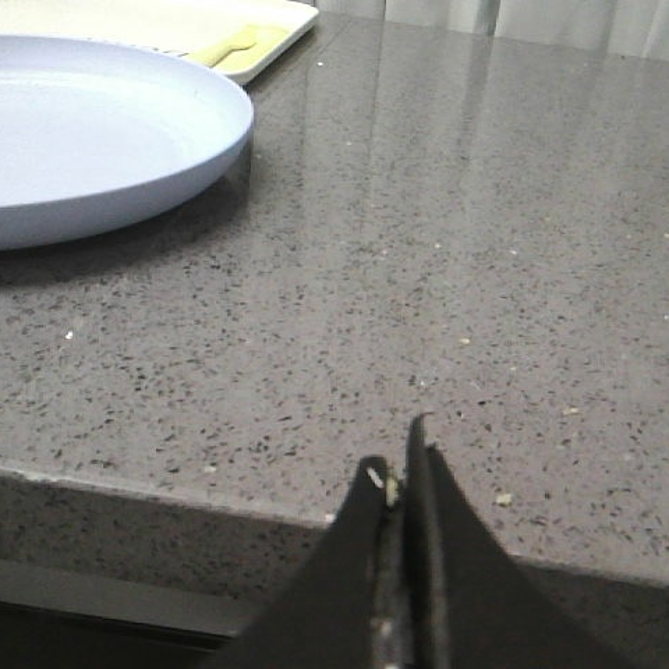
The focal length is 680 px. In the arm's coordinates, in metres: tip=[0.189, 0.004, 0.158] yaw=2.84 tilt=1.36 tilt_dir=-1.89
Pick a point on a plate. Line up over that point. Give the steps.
Plate: pixel (80, 138)
Spot straight below the gripper: below the picture
Error right in the picture ≈ -0.158 m
Error up in the picture ≈ 0.263 m
Picture right, in the arm's axes = (cos(yaw), sin(yaw)) = (cos(2.84), sin(2.84)) = (-0.955, 0.297)
Picture up, in the arm's axes = (-sin(yaw), cos(yaw)) = (-0.297, -0.955)
Move = error right × picture right + error up × picture up = -0.158 × (-0.955, 0.297) + 0.263 × (-0.297, -0.955) = (0.073, -0.298) m
Goal = tip + move = (0.189, 0.004) + (0.073, -0.298) = (0.262, -0.294) m
Length of the move = √(0.073² + (-0.298)²) = 0.307 m
Lined up to begin with (within 0.02 m)? 0.307 ≥ 0.02, so no
